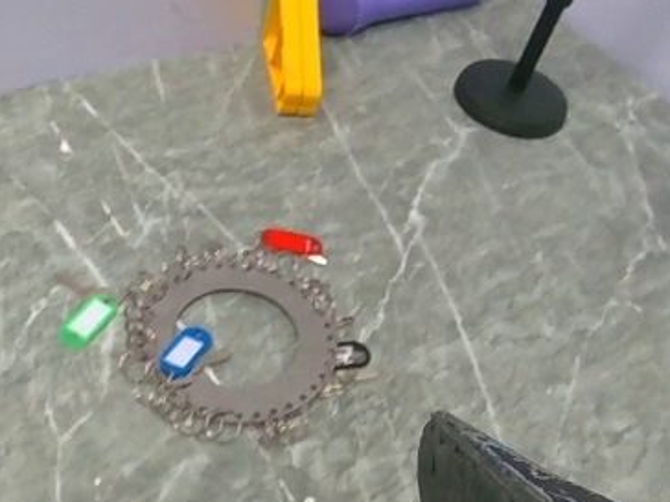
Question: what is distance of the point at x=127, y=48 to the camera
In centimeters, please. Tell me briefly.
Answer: Looks like 73.5 centimetres.

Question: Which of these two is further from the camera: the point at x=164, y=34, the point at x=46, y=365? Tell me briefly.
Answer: The point at x=164, y=34 is more distant.

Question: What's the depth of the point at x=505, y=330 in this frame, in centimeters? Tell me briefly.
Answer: I'd estimate 61.4 centimetres.

